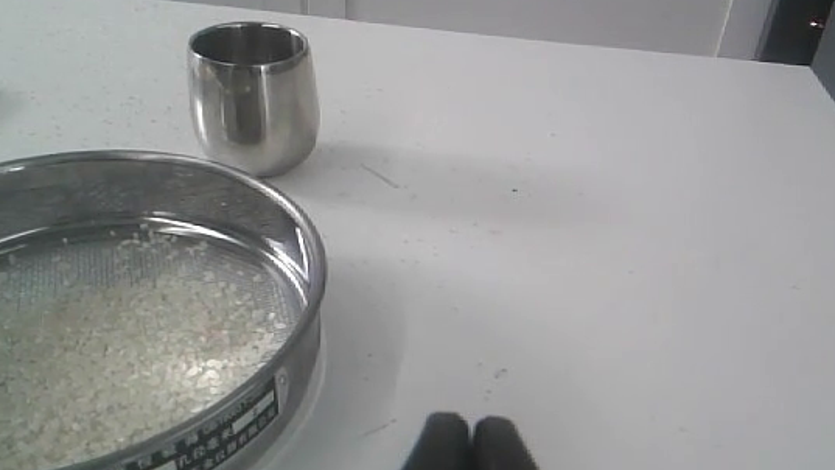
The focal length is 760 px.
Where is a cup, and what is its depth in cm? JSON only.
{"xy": [251, 97], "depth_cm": 45.5}
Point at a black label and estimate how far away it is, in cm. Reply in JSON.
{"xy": [171, 464], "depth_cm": 28.0}
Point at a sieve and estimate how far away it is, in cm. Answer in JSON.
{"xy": [294, 377], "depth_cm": 33.2}
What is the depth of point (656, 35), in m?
0.950
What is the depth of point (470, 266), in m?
0.435
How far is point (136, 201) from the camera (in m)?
0.436
